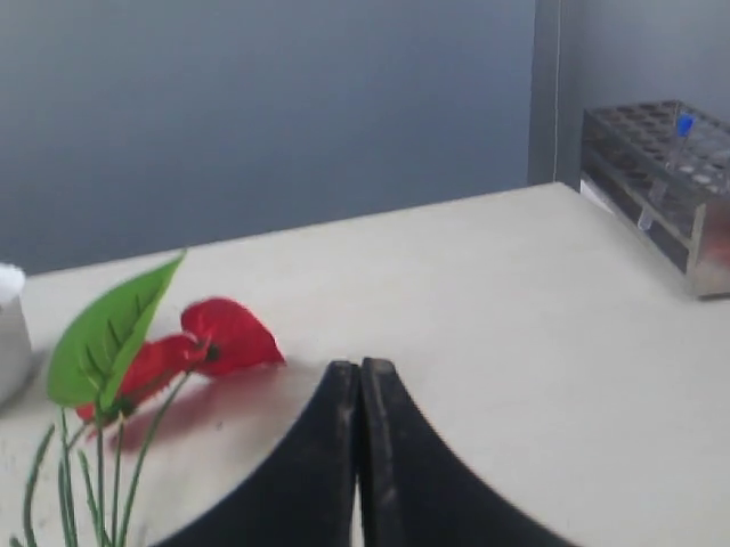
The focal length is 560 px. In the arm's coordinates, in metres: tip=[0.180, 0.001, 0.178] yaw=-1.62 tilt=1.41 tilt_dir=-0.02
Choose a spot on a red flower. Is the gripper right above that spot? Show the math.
Red flower: at (236, 342)
Where the gripper would land: below the image
Gap right in the image ≈ -0.116 m
Gap up in the image ≈ 0.241 m
Image right, in the arm's axes = (cos(yaw), sin(yaw)) = (cos(-1.62), sin(-1.62)) = (-0.049, -0.999)
Image up, in the arm's axes = (-sin(yaw), cos(yaw)) = (0.999, -0.049)
Move = gap right × image right + gap up × image up = -0.116 × (-0.049, -0.999) + 0.241 × (0.999, -0.049) = (0.246, 0.104) m
Target = tip + move = (0.180, 0.001) + (0.246, 0.104) = (0.426, 0.105) m
Length of the move = √(0.246² + 0.104²) = 0.267 m
Lined up (within 0.02 m)? 0.267 ≥ 0.02, so no
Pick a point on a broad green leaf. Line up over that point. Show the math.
Broad green leaf: at (95, 352)
Where the gripper would land: below the image
Gap right in the image ≈ -0.167 m
Gap up in the image ≈ 0.164 m
Image right, in the arm's axes = (cos(yaw), sin(yaw)) = (cos(-1.62), sin(-1.62)) = (-0.049, -0.999)
Image up, in the arm's axes = (-sin(yaw), cos(yaw)) = (0.999, -0.049)
Move = gap right × image right + gap up × image up = -0.167 × (-0.049, -0.999) + 0.164 × (0.999, -0.049) = (0.172, 0.159) m
Target = tip + move = (0.180, 0.001) + (0.172, 0.159) = (0.352, 0.160) m
Length of the move = √(0.172² + 0.159²) = 0.234 m
Lined up already (within 0.02 m)? 0.234 ≥ 0.02, so no
